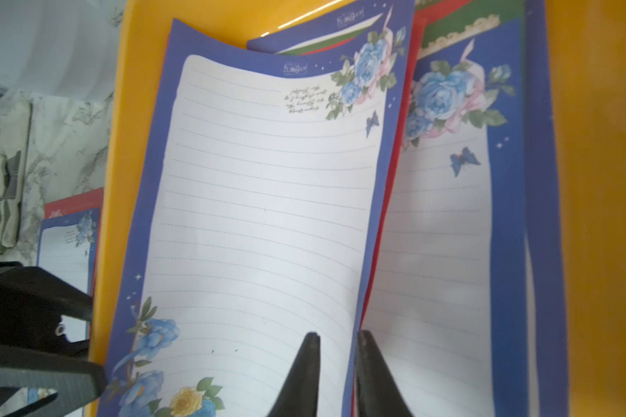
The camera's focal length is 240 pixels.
[INFO] gripper-frame up/down to the box at (x=611, y=183): 6 centimeters up.
[INFO] delta to the paper at (x=441, y=228) (gripper frame): 5 centimeters right; 3 centimeters up; 3 centimeters forward.
[INFO] the top sheet at (x=262, y=206) alignment move from the tool axis: 4 centimeters left; 3 centimeters up.
[INFO] TCP correction for the red-edged sheet at (x=393, y=177): 3 centimeters right; 5 centimeters up.
[INFO] sideways move to the box at (x=611, y=183): 10 centimeters right.
